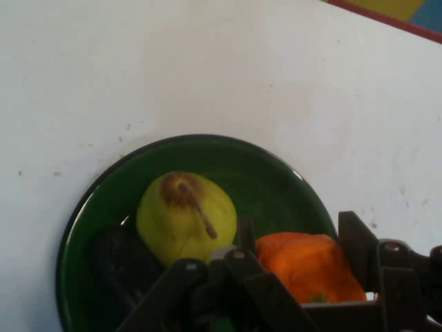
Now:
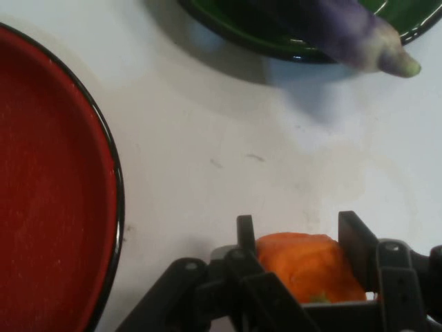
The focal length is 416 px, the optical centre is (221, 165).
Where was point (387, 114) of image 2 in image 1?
out of view
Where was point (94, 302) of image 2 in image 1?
out of view
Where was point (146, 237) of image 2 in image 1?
out of view
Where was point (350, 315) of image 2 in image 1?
on the gripper
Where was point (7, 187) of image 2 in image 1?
out of view
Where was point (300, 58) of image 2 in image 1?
out of view
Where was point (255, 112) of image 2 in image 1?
out of view
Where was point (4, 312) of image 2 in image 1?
out of view
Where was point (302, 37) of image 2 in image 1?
out of view
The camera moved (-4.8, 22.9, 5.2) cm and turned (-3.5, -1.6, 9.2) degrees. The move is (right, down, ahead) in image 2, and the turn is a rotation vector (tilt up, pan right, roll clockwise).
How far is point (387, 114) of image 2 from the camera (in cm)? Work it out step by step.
Match in image 1: out of view, so can't triangulate
Depth ≈ 27.6 cm
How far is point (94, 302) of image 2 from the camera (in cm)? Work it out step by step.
Match in image 1: out of view, so can't triangulate
Depth ≈ 18.9 cm
